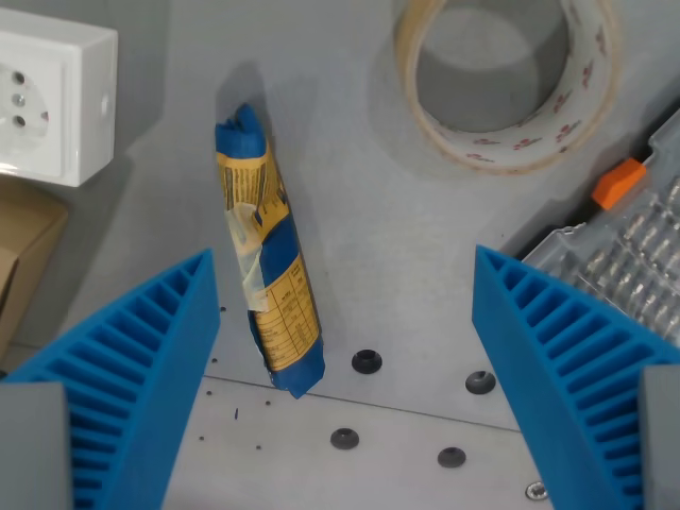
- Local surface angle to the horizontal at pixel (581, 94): 89 deg
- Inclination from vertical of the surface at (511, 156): 2 deg
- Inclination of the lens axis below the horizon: 64 deg
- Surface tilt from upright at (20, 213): 1 deg
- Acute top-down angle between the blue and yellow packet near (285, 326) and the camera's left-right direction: 79 deg
